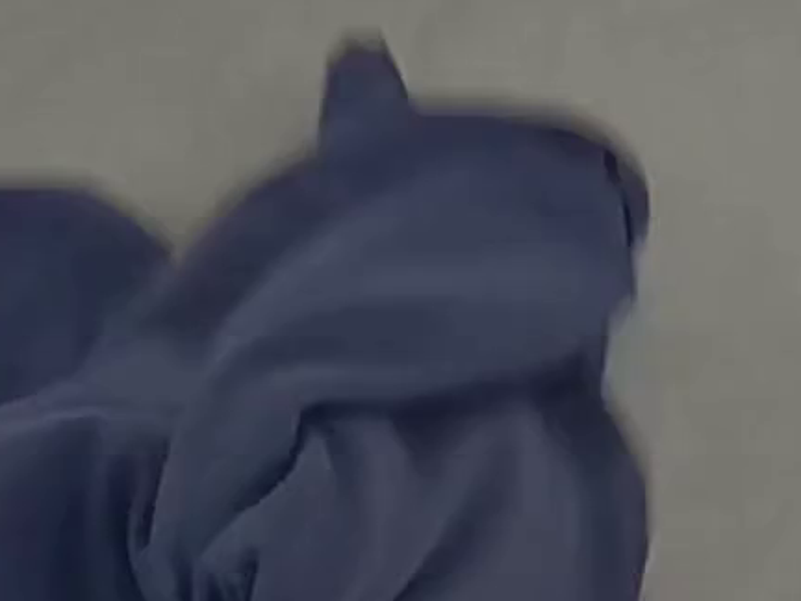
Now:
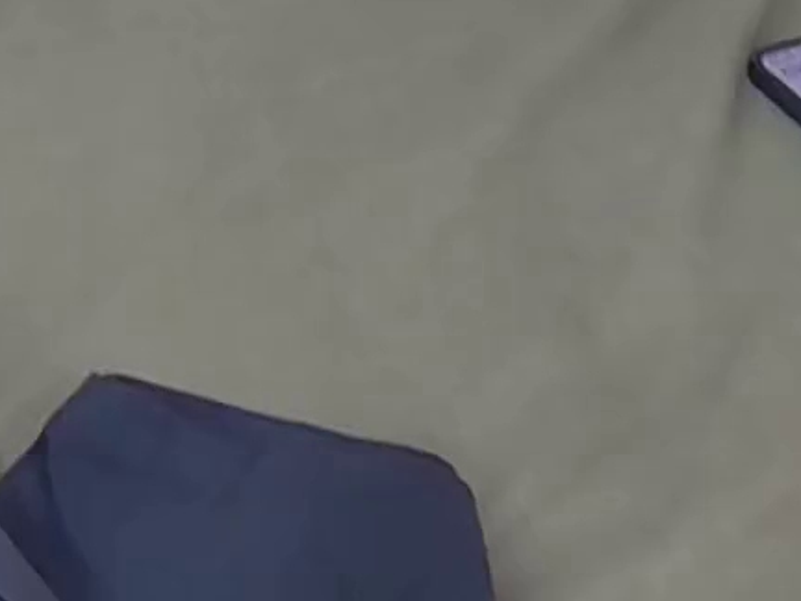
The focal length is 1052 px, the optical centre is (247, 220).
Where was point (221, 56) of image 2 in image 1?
out of view
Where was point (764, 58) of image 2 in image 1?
out of view
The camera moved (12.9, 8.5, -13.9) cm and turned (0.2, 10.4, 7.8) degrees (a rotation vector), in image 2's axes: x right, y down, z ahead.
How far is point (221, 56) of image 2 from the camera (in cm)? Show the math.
Match in image 1: out of view, so can't triangulate
Depth: about 45.5 cm
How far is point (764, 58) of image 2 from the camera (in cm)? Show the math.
Match in image 1: out of view, so can't triangulate
Depth: about 39.9 cm
